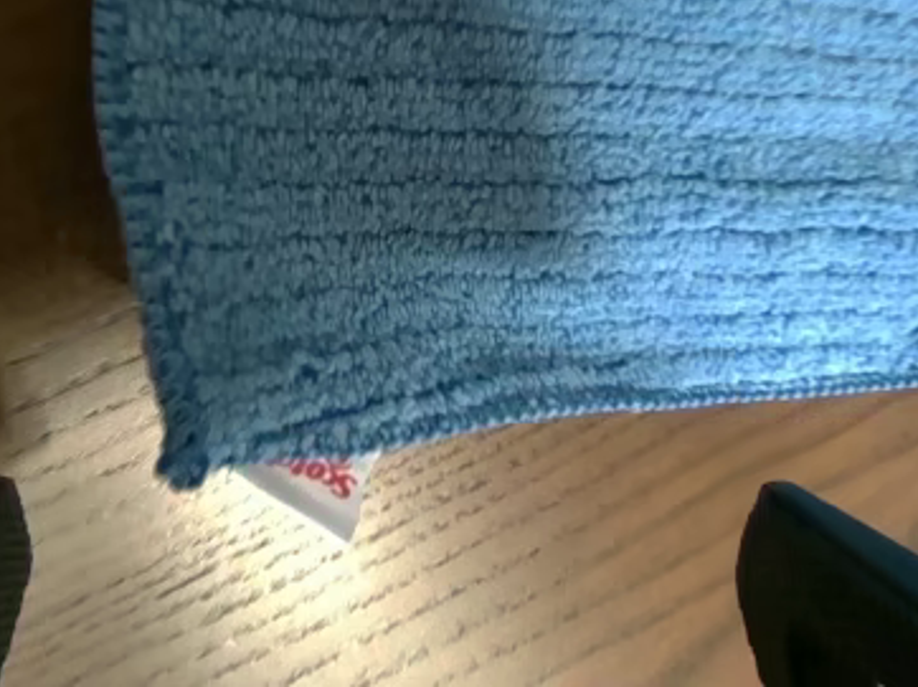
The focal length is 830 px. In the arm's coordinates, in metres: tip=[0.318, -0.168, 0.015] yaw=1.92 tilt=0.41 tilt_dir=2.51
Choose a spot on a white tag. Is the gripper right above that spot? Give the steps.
White tag: at (315, 485)
Going straight down, the gripper lands at: (315, 437)
Error right in the image ≈ 0.000 m
Error up in the image ≈ -0.008 m
Image right, in the arm's axes = (cos(yaw), sin(yaw)) = (cos(1.92), sin(1.92)) = (-0.342, 0.940)
Image up, in the arm's axes = (-sin(yaw), cos(yaw)) = (-0.940, -0.342)
Move = error right × image right + error up × image up = 0.000 × (-0.342, 0.940) + (-0.008) × (-0.940, -0.342) = (0.008, 0.003) m
New position = tip + move = (0.318, -0.168) + (0.008, 0.003) = (0.326, -0.165) m
Length of the move = √(0.008² + 0.003²) = 0.009 m
Lined up (within 0.02 m)? 0.009 < 0.02, so yes
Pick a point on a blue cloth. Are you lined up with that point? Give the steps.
Blue cloth: at (637, 82)
Going straight down, the gripper lands at: (315, 437)
Error right in the image ≈ 0.050 m
Error up in the image ≈ 0.049 m
Image right, in the arm's axes = (cos(yaw), sin(yaw)) = (cos(1.92), sin(1.92)) = (-0.342, 0.940)
Image up, in the arm's axes = (-sin(yaw), cos(yaw)) = (-0.940, -0.342)
Move = error right × image right + error up × image up = 0.050 × (-0.342, 0.940) + 0.049 × (-0.940, -0.342) = (-0.063, 0.030) m
New position = tip + move = (0.318, -0.168) + (-0.063, 0.030) = (0.255, -0.138) m
Length of the move = √((-0.063)² + 0.030²) = 0.070 m
Lined up (within 0.02 m)? 0.070 ≥ 0.02, so no
